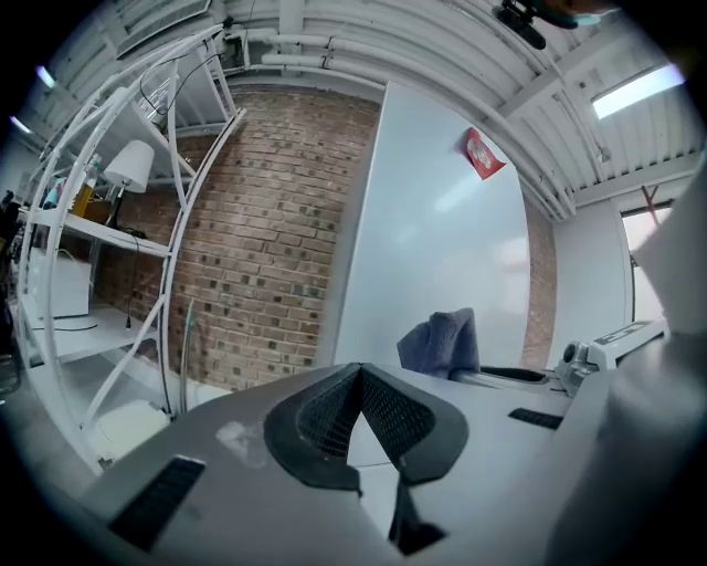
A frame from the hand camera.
what depth is the surface at (484, 166) at
=> 12.0 inches, roughly.
Which sits closer to the camera, the brick wall near (266, 242) or the surface at (488, 345), in this frame?
=> The surface at (488, 345) is closest.
So which is further, the surface at (443, 296) or the surface at (265, 164)?
=> The surface at (265, 164) is the farther one.
Report the depth value at the surface at (256, 272).
=> 29.6 inches or so.
distance from camera to the surface at (334, 197)?
=> I'd say 33.9 inches.
